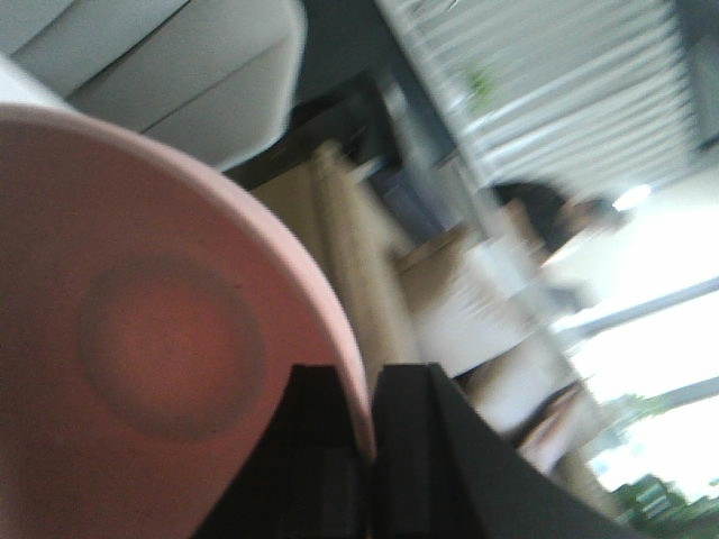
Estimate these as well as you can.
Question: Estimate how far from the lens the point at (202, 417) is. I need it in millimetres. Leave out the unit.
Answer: 164

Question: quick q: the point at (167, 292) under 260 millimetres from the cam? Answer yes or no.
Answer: yes

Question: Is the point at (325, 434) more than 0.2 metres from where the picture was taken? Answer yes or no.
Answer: no

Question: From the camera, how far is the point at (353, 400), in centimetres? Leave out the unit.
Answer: 9.7

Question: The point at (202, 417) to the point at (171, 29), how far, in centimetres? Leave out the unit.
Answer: 97.8

